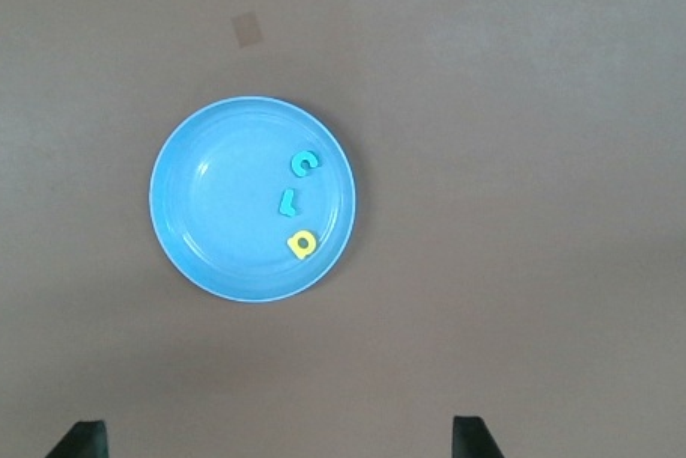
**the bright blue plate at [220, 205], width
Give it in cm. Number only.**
19.6

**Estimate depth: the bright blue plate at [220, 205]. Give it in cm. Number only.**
57.3

